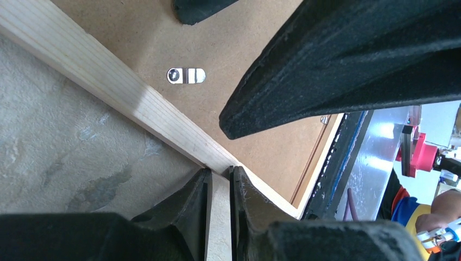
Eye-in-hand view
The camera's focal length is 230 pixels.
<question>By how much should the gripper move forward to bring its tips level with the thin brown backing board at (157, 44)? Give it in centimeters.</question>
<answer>2 cm ahead.</answer>
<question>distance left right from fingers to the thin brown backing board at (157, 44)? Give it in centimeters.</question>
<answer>3 cm to the left.</answer>
